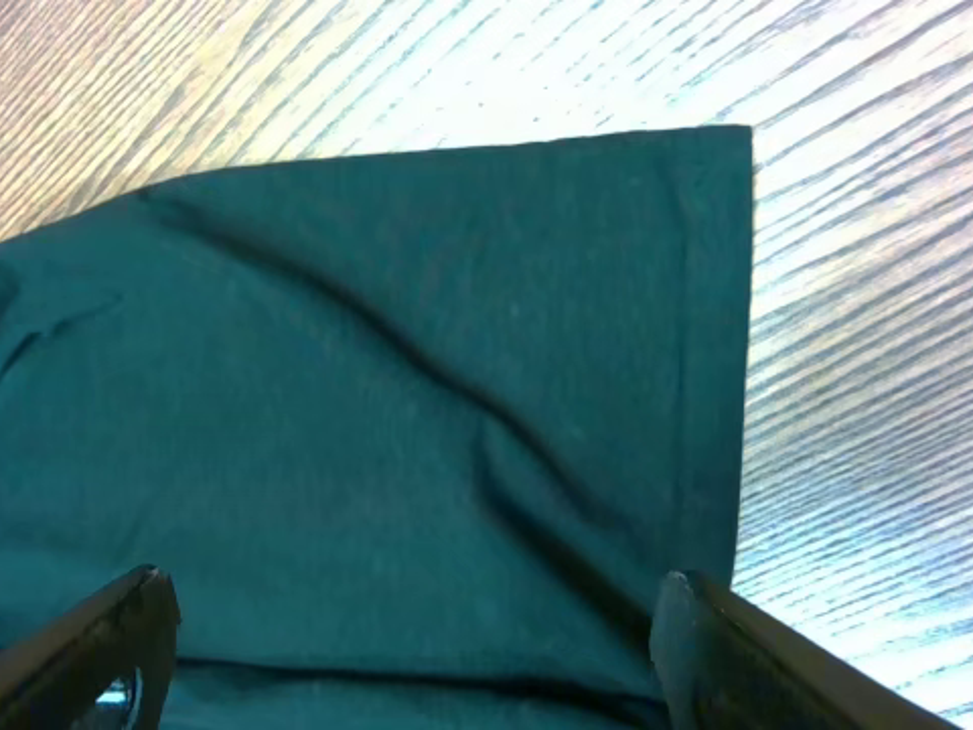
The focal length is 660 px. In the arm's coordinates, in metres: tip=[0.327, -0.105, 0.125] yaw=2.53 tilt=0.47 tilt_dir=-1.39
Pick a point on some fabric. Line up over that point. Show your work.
Fabric: at (341, 384)
Going straight down, the gripper lands at: (549, 428)
Error right in the picture ≈ -0.075 m
Error up in the picture ≈ 0.011 m
Picture right, in the arm's axes = (cos(yaw), sin(yaw)) = (cos(2.53), sin(2.53)) = (-0.819, 0.574)
Picture up, in the arm's axes = (-sin(yaw), cos(yaw)) = (-0.574, -0.819)
Move = error right × picture right + error up × picture up = -0.075 × (-0.819, 0.574) + 0.011 × (-0.574, -0.819) = (0.055, -0.052) m
Goal = tip + move = (0.327, -0.105) + (0.055, -0.052) = (0.382, -0.157) m
Distance to move = √(0.055² + (-0.052)²) = 0.076 m
Lined up before moving (within 0.02 m)? 0.076 ≥ 0.02, so no
